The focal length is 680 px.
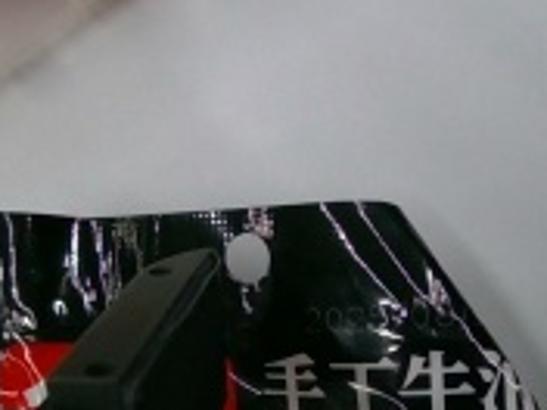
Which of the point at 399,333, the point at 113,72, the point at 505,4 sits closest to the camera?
the point at 399,333

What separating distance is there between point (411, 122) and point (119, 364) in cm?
9.1

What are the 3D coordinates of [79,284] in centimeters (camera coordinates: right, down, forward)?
(-3.2, 1.4, 11.9)

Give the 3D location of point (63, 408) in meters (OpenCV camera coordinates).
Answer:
(-0.019, 0.019, 0.065)

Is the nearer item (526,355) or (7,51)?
(526,355)

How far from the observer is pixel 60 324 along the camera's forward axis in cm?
11.7

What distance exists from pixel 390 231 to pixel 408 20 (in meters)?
0.07

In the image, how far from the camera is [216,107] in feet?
0.52

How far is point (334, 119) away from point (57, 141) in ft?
0.22

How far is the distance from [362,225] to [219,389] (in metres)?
0.03

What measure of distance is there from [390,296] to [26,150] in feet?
0.34

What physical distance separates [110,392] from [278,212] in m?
0.05

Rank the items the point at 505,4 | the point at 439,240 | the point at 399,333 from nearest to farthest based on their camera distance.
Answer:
the point at 399,333 < the point at 439,240 < the point at 505,4

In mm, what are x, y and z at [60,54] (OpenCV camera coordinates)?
(-52, -37, 180)

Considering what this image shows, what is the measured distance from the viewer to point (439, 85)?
0.465 feet

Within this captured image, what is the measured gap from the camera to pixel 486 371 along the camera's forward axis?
95mm

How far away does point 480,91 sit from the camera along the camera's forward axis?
13.8cm

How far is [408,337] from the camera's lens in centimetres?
9.9

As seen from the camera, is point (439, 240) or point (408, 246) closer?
point (408, 246)

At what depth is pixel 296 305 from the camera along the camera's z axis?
105mm

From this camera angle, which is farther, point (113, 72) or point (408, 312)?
point (113, 72)

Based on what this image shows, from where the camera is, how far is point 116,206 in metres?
0.15

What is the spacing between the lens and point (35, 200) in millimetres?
160
